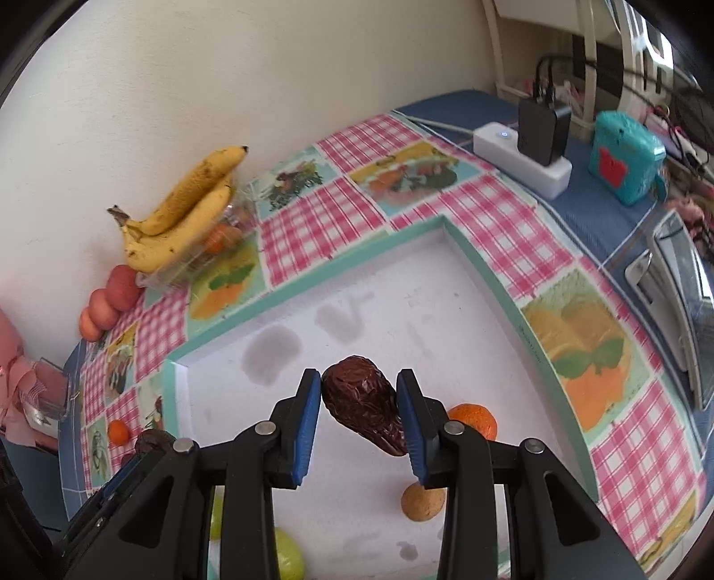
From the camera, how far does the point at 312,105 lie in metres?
0.32

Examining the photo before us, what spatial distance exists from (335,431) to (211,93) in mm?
428

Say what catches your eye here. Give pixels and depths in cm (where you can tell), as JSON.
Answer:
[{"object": "teal box", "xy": [624, 157]}, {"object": "tray", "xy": [486, 276], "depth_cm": 16.6}, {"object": "white power strip", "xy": [523, 167], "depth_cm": 20.6}, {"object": "tangerine", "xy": [476, 418], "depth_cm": 12.4}, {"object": "small brown fruit", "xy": [421, 503], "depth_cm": 11.6}]

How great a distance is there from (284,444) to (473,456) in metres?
0.05

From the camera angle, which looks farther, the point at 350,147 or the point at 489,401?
the point at 350,147

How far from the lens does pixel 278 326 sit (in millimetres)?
222

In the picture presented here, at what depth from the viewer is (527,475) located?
5.3 cm

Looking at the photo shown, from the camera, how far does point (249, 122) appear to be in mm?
309

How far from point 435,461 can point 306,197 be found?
1.003 feet

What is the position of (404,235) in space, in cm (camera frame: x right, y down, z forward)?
(3.6, -5.2, 19.5)

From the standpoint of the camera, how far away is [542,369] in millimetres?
129

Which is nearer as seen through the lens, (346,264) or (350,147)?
(346,264)

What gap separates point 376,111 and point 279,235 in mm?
277

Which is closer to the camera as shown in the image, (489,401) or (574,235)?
(489,401)

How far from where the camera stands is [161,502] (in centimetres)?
4.4

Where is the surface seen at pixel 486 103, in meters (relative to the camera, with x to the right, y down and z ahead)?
(0.210, -0.325, 0.312)

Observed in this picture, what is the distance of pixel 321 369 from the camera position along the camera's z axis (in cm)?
19.3

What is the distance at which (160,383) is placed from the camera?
24.6 cm
